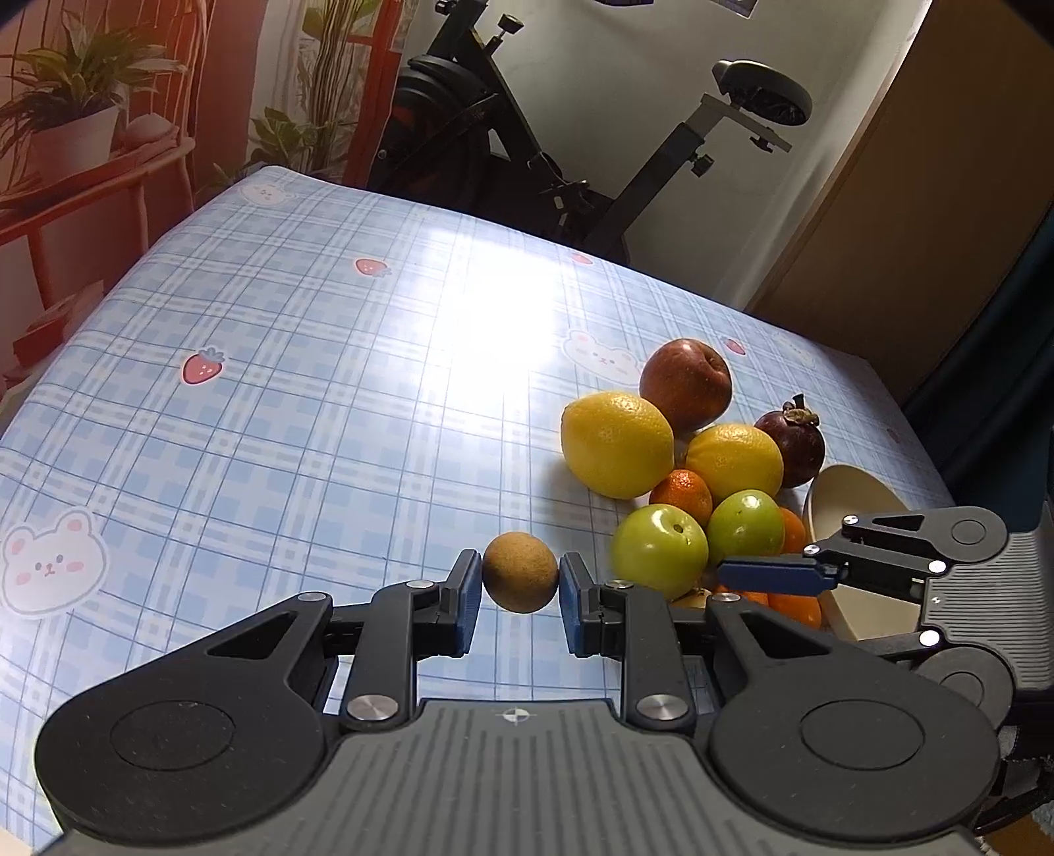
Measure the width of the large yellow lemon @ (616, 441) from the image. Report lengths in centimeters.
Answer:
5.8
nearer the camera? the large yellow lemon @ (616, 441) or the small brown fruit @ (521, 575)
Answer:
small brown fruit
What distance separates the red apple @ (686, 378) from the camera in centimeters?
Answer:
28.9
